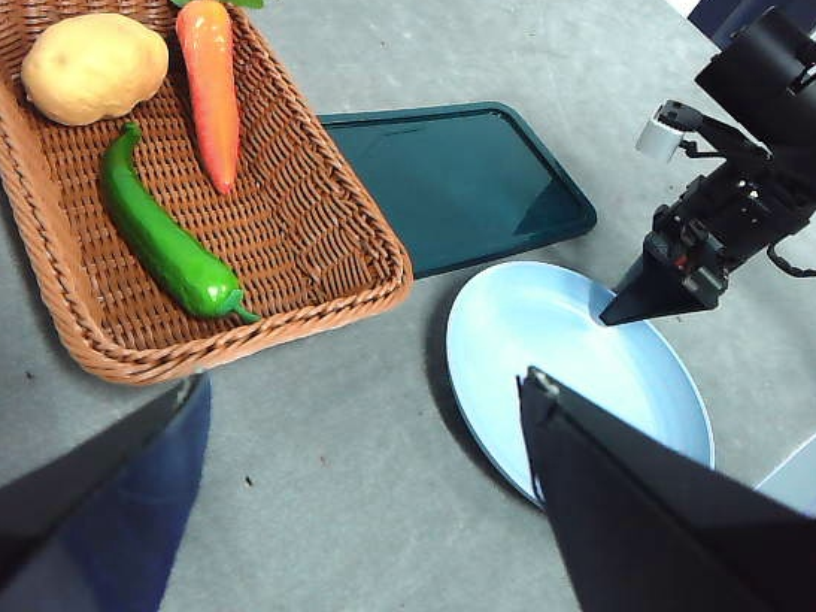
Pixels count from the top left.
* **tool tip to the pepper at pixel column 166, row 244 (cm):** 27.1
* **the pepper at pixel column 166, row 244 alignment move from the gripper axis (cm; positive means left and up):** [+11.2, -5.5]
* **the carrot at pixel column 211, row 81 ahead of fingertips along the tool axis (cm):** 36.1
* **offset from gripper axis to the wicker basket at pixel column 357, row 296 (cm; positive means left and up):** [+0.6, -8.2]
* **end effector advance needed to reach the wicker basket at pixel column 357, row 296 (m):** 0.230
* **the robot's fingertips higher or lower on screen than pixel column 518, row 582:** higher
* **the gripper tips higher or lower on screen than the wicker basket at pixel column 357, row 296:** lower
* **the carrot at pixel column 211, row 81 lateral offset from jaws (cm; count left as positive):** +10.7
